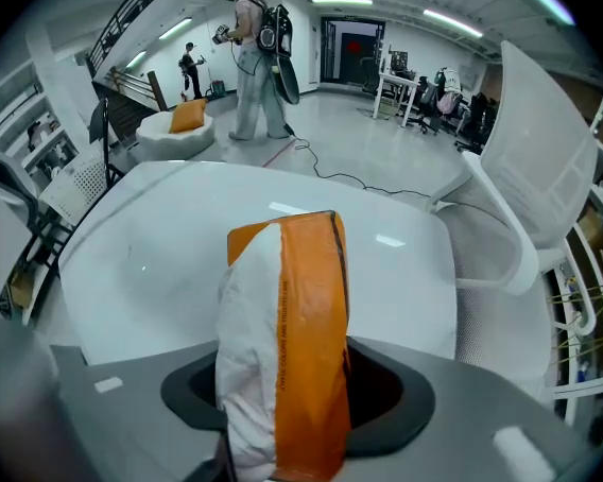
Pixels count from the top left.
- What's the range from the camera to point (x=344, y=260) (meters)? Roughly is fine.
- Seen from the camera, point (x=344, y=260) lies at a depth of 0.1 metres.
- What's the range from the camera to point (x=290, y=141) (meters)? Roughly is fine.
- Seen from the camera, point (x=290, y=141) lies at a depth of 1.5 metres.
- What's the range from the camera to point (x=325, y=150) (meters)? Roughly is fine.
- Seen from the camera, point (x=325, y=150) lies at a depth of 1.3 metres.
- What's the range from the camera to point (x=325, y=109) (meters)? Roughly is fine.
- Seen from the camera, point (x=325, y=109) lies at a depth of 2.4 metres.
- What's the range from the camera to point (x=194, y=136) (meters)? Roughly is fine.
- Seen from the camera, point (x=194, y=136) lies at a depth of 1.3 metres.
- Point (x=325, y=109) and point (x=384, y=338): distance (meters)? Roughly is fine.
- From point (x=325, y=109) to point (x=384, y=338) it is 3.3 metres.
